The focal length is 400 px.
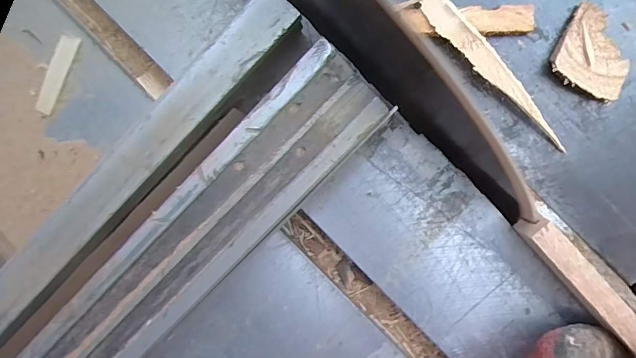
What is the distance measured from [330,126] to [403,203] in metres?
0.080

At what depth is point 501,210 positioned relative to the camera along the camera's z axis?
249 millimetres

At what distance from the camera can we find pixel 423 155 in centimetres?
25.2

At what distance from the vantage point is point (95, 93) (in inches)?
10.64

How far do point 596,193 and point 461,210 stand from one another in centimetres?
8.1

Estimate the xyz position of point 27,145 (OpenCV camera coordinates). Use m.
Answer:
(-0.198, -0.023, 0.276)

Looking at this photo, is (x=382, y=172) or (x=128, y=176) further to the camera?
(x=382, y=172)

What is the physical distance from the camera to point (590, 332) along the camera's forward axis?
0.729ft

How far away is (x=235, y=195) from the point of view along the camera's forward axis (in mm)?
202

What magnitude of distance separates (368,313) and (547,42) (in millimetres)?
206

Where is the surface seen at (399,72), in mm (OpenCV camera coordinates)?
(50, -66, 249)

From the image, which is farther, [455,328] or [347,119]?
[455,328]

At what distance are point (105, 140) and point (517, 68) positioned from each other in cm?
26.7

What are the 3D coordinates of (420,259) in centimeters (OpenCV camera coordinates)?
(6.5, 5.0, 25.5)

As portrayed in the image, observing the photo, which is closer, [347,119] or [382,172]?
[347,119]

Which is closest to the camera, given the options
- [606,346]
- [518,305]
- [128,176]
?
[128,176]

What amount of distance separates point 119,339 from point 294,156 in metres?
0.137

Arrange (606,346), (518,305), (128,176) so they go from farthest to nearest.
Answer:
(518,305) > (606,346) > (128,176)

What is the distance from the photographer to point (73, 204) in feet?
0.673

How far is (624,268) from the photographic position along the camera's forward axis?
9.74 inches

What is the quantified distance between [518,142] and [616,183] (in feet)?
0.207

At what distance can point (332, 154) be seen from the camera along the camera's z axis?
0.673 feet

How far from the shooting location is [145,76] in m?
0.275
